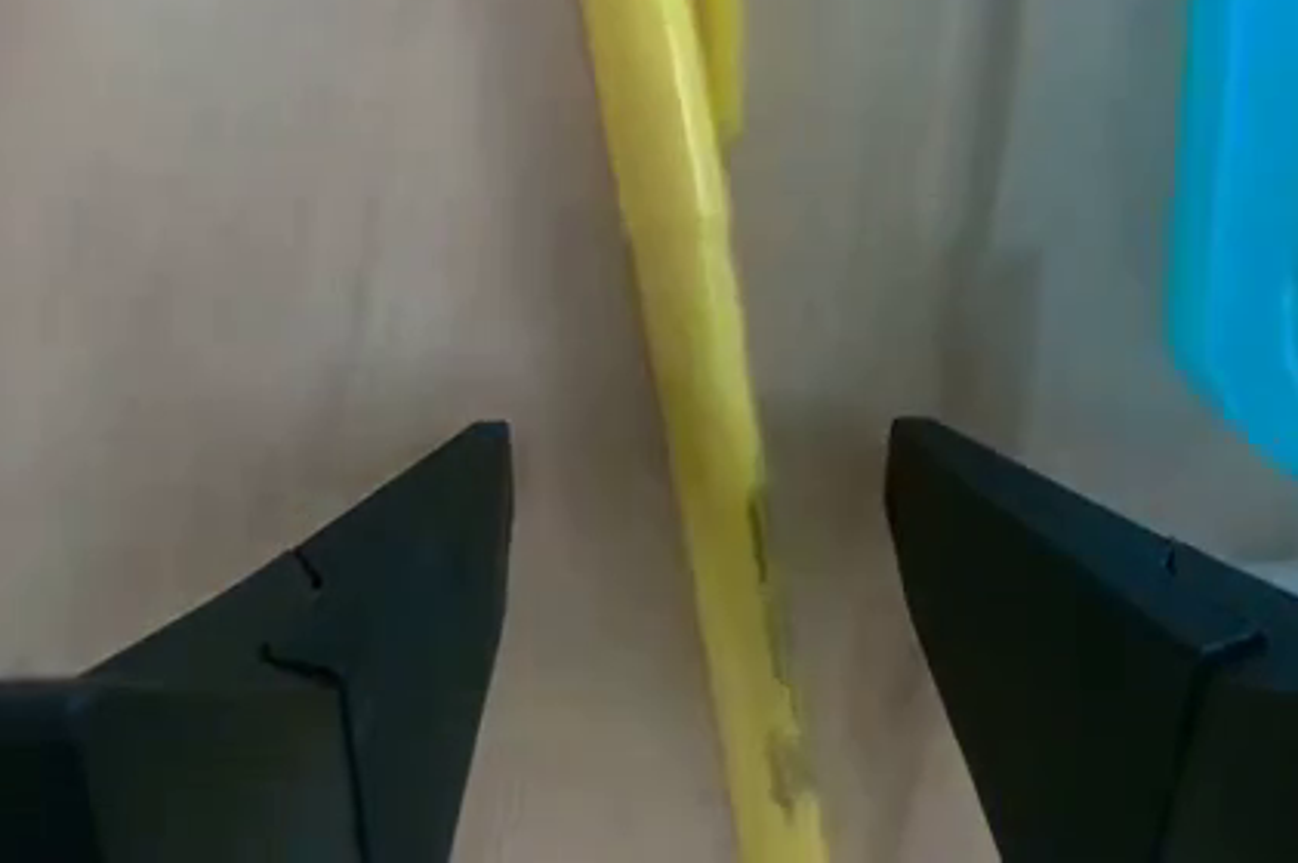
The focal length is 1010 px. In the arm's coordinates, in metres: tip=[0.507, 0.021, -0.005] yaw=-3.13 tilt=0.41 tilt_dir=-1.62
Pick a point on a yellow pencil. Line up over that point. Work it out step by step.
Yellow pencil: at (679, 282)
Where the gripper would land: (724, 478)
Gap right in the image: about -0.006 m
Gap up in the image: about 0.021 m
Image right, in the arm's axes = (cos(yaw), sin(yaw)) = (cos(-3.13), sin(-3.13)) = (-1.000, -0.012)
Image up, in the arm's axes = (-sin(yaw), cos(yaw)) = (0.012, -1.000)
Move = gap right * image right + gap up * image up = -0.006 * (-1.000, -0.012) + 0.021 * (0.012, -1.000) = (0.006, -0.021) m
Target = tip + move = (0.507, 0.021) + (0.006, -0.021) = (0.513, 0.000) m
Length of the move = sqrt(0.006^2 + (-0.021)^2) = 0.022 m
Lined up to begin with (within 0.02 m)? 0.022 >= 0.02, so no
